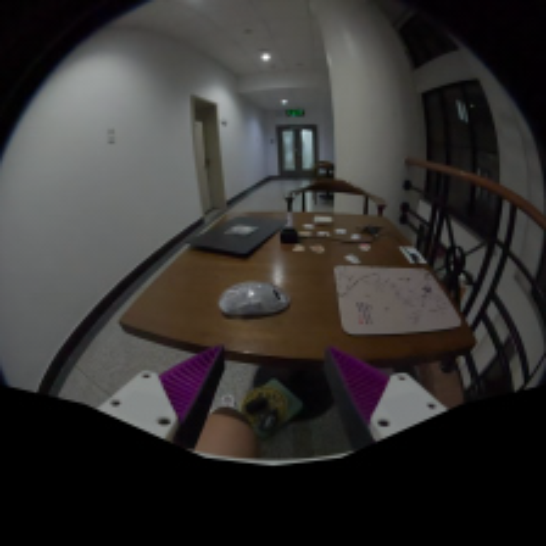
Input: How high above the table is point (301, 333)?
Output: around 0.000 meters
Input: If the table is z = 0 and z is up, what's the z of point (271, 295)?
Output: around 0.020 meters
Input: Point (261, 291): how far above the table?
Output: around 0.025 meters
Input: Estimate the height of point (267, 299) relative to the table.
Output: around 0.019 meters
